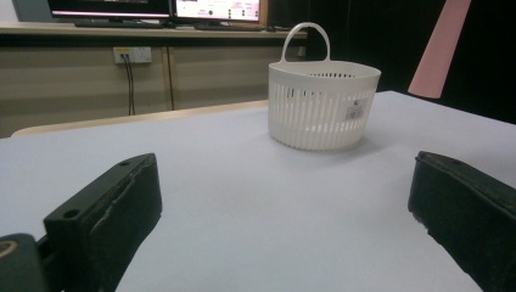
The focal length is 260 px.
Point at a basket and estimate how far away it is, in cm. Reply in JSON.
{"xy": [321, 90], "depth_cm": 31.1}
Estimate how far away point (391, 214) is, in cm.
24.8
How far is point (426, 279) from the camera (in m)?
0.187
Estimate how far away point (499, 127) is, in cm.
46.9
